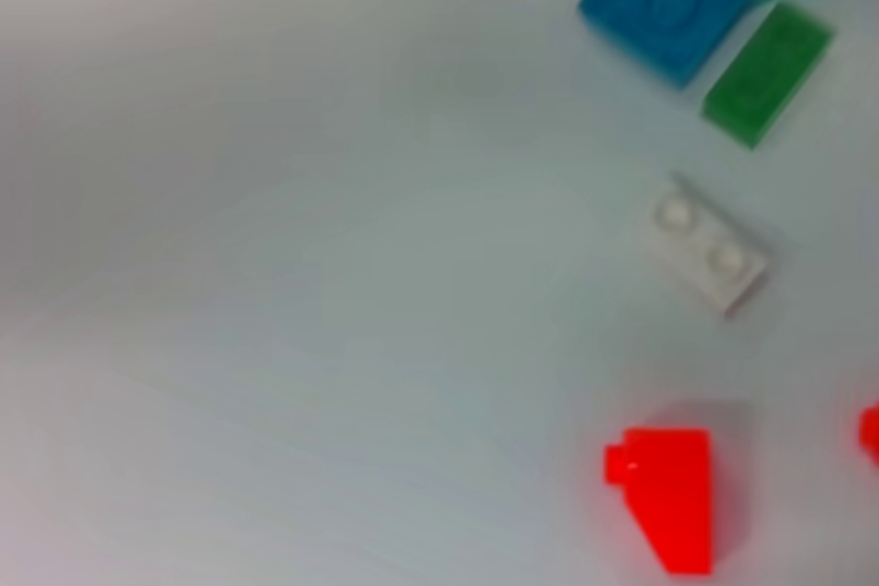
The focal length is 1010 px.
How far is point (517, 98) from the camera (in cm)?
25.4
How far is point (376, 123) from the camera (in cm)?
25.5
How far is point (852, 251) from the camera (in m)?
0.241
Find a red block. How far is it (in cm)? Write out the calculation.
Location: (661, 467)
Edge pixels: (657, 430), (660, 559)
Span in pixels = sqrt((660 - 657)^2 + (559 - 430)^2) = 129 px
Actual span: about 2.8 cm
Distance = focal length * actual span / span in pixels = 1010 * 2.8 / 129 = 21.9 cm
